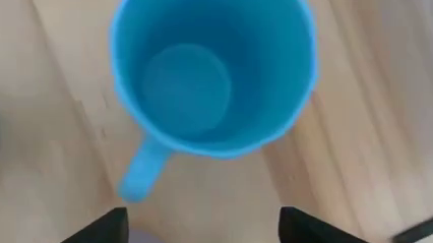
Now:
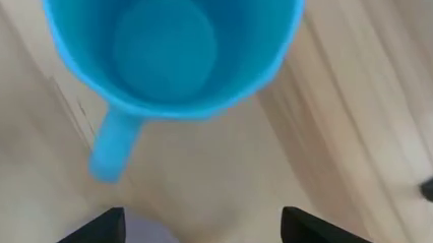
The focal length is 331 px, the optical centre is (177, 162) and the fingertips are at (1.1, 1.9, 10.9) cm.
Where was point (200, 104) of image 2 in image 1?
[222, 145]
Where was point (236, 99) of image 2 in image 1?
[258, 145]
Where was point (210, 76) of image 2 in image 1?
[224, 123]
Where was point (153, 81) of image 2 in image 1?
[172, 119]
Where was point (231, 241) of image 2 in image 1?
out of view
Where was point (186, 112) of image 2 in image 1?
[210, 150]
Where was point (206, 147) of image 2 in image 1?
[210, 182]
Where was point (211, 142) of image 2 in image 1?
[215, 179]
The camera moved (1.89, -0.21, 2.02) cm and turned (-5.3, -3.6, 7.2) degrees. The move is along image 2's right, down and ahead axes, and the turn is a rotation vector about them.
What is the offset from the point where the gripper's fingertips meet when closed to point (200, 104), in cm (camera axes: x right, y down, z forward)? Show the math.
Match in image 1: (222, 145)
Lens distortion: small
Without the rotation = (222, 145) rotated by (5.3, 3.6, -7.2) degrees = (239, 107)
Disparity in x = 239 − 200 = 39 px
Pixels from centre = 239 − 177 = 62 px
Depth = (focal length × move right − pixels from centre × move ahead) ÷ disparity = (331 × 1.89 − 62 × 2.02) ÷ 39 = (625.59 − 125.24) ÷ 39 = 500.35 ÷ 39 = 12.8 cm
Right of the camera = (x − centre x) × depth ÷ focal length = (200 − 177) × 12.8 ÷ 331 = 0.9 cm
Down from the camera = (y − centre y) × depth ÷ focal length = (104 − 162) × 12.8 ÷ 331 = -2.2 cm
From the fingertips = (right, down, depth) − fingertips = (0.9, -2.2, 12.8) − (1.1, 1.9, 10.9) = (-0.2, -4.1, 1.9) cm
If I closed now, would that point be between the fingertips? no
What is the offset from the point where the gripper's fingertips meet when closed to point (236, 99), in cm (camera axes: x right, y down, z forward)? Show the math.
Match in image 1: (258, 145)
Lens distortion: small
Without the rotation = (258, 145) rotated by (5.3, 3.6, -7.2) degrees = (277, 102)
Disparity in x = 277 − 236 = 41 px
Pixels from centre = 277 − 177 = 100 px
Depth = (focal length × move right − pixels from centre × move ahead) ÷ disparity = (331 × 1.89 − 100 × 2.02) ÷ 41 = (625.59 − 202) ÷ 41 = 423.59 ÷ 41 = 10.3 cm
Right of the camera = (x − centre x) × depth ÷ focal length = (236 − 177) × 10.3 ÷ 331 = 1.8 cm
Down from the camera = (y − centre y) × depth ÷ focal length = (99 − 162) × 10.3 ÷ 331 = -2.0 cm
From the fingertips = (right, down, depth) − fingertips = (1.8, -2.0, 10.3) − (1.1, 1.9, 10.9) = (0.7, -3.9, -0.6) cm
If I closed now, would that point be between the fingertips? no
